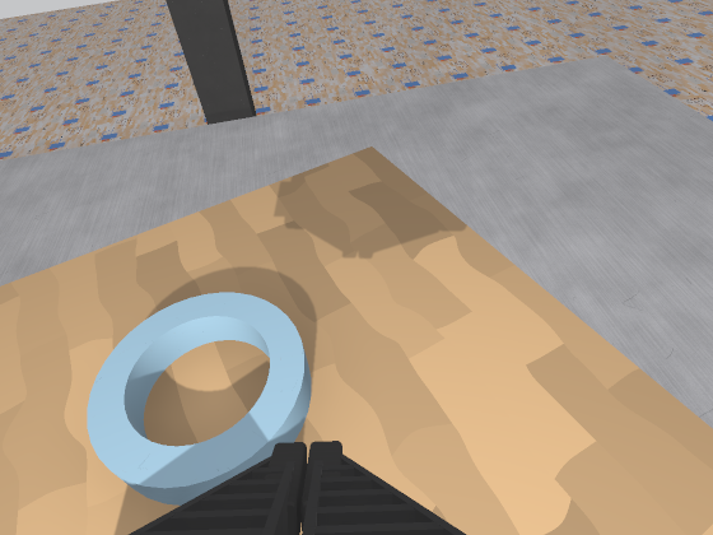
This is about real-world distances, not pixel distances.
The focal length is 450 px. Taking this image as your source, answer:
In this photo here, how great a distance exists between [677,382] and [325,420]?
18.2 cm

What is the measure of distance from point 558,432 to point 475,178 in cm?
21.4

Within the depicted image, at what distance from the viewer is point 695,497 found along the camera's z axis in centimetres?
19.8

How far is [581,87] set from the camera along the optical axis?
18.35 inches

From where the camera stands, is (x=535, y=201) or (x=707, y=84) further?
(x=707, y=84)

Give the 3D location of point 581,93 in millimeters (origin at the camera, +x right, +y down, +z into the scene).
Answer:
(225, -175, 457)

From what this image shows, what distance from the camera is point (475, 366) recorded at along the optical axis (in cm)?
25.0

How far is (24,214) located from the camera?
389 mm

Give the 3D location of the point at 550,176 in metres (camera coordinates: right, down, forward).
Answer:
(0.156, -0.073, 0.365)

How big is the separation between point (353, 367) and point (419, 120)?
286 millimetres

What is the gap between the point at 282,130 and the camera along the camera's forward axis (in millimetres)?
456

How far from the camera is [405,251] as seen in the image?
318 mm

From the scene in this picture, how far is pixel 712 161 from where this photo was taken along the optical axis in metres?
0.362

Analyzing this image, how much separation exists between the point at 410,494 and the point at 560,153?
1.012 ft

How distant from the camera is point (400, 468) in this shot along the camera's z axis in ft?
0.705

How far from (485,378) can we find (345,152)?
253mm

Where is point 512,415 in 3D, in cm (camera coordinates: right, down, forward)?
(7.8, 7.5, 22.9)

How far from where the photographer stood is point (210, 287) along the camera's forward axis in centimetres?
30.8

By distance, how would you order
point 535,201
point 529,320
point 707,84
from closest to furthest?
point 529,320 → point 535,201 → point 707,84

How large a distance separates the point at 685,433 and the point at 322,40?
2819 mm

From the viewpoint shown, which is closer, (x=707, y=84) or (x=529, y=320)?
(x=529, y=320)

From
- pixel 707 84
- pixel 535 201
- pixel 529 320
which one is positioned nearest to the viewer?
pixel 529 320
